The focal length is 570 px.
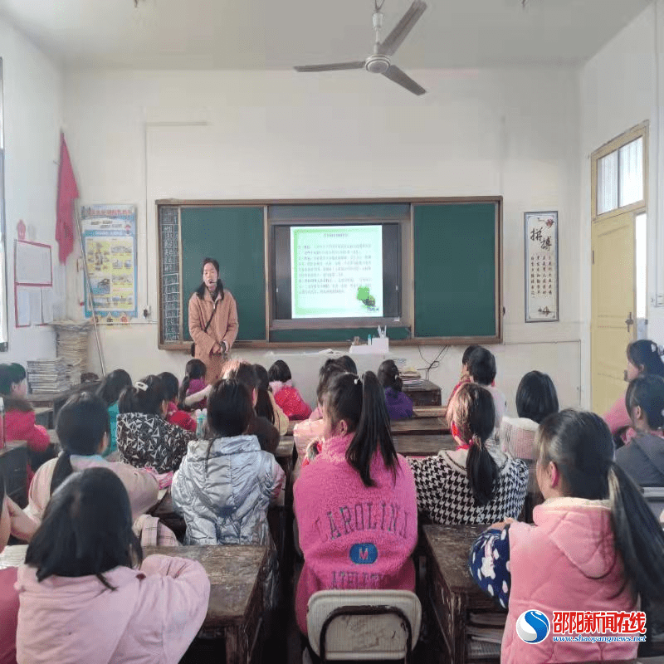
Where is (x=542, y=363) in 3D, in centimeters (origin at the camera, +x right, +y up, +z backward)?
(219, -32, -591)

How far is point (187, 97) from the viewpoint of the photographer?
225 inches

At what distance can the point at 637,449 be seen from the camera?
6.48 ft

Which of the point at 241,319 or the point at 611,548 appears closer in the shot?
the point at 611,548

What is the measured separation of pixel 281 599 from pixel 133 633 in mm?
1327

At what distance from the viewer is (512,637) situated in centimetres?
109

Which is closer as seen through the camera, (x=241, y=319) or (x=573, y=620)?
(x=573, y=620)

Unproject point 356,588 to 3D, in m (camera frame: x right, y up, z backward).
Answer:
(0.07, -0.69, -1.53)

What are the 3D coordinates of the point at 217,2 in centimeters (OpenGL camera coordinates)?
(-89, 258, -445)

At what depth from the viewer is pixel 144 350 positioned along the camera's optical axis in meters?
5.78

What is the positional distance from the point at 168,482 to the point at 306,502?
824 mm

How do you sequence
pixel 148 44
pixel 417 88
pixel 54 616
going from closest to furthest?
pixel 54 616
pixel 417 88
pixel 148 44

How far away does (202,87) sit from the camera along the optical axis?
573 cm

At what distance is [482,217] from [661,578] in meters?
5.16

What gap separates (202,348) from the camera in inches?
212

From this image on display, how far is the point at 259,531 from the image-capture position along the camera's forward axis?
1.82m

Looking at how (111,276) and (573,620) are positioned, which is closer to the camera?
(573,620)

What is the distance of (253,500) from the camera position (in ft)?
5.83

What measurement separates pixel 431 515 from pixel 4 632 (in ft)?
3.82

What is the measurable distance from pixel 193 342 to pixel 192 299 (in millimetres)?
425

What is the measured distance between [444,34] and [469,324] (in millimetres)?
2709

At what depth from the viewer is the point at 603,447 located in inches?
43.1

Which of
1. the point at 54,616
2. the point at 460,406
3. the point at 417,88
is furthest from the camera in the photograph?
the point at 417,88
